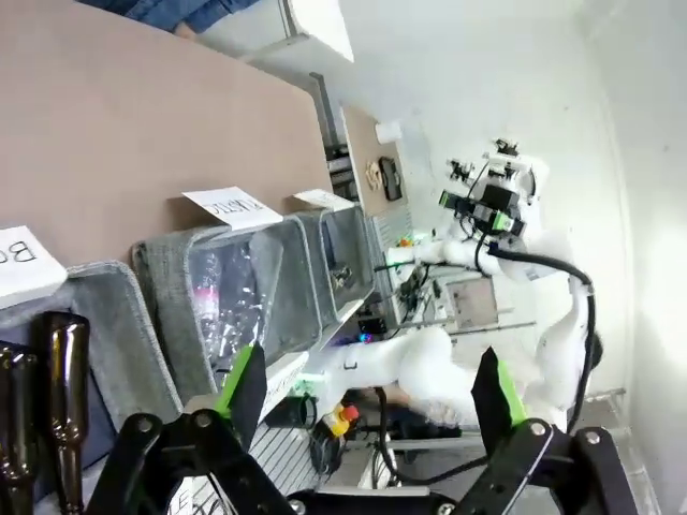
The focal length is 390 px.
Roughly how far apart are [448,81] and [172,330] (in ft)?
10.927

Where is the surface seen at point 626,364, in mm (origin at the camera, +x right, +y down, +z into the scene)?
(2645, 945, 2876)

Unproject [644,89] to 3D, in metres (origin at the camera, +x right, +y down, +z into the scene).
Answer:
(2.021, -1.166, 1.855)

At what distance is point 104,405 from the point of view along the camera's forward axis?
348 mm

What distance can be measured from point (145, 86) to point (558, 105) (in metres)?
3.278

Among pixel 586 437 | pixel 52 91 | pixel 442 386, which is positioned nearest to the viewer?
pixel 586 437

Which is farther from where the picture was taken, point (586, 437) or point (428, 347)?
point (428, 347)

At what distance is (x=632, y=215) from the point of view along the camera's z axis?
8.280 ft

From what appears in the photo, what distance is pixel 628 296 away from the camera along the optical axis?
9.167ft

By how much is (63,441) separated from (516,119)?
11.396 feet

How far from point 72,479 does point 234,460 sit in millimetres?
323

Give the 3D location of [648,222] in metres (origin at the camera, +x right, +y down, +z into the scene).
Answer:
(2.278, -0.303, 2.260)

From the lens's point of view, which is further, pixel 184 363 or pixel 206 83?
pixel 206 83

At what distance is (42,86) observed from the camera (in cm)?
30.9

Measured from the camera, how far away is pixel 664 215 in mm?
1995

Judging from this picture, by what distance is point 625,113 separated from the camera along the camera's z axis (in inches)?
88.28

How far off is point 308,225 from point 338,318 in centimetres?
19.4

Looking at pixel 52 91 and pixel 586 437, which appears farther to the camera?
pixel 52 91

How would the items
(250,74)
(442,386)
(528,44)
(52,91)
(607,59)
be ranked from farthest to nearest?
(528,44) > (607,59) > (442,386) > (250,74) > (52,91)

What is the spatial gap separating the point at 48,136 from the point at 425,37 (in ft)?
11.283

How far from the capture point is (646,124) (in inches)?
77.64

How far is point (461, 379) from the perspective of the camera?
84.6 cm

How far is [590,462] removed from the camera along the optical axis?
0.247 feet
